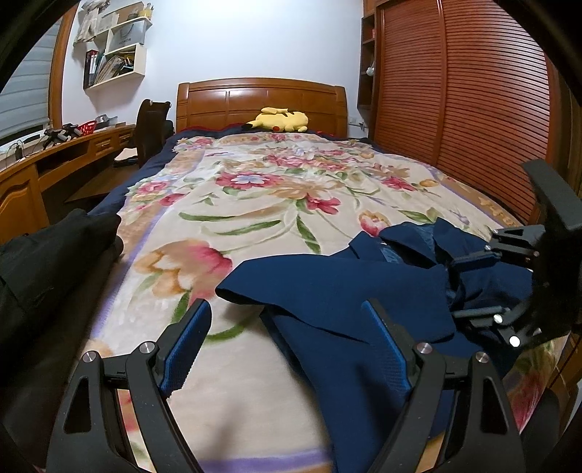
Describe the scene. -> A bedroom is seen from above the foot of a bed with a floral cover. Dark navy clothing is spread across the near end, and black gripper parts show at the bottom and right. Wooden furniture and a white wall shelf are in the background.
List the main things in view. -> Bed, floral cover, navy clothing, yellow plush-like item, wall shelf, wooden desk, louvered wooden doors, black chair, gripper
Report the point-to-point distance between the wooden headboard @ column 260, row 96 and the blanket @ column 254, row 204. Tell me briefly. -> I get 1413 mm.
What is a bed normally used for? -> Sleeping or resting
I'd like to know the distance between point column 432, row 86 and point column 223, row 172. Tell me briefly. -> Estimated: 1204 mm.
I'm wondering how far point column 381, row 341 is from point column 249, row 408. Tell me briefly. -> Best guess: 123 mm.
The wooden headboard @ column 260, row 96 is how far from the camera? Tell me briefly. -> I'd estimate 1428 mm.
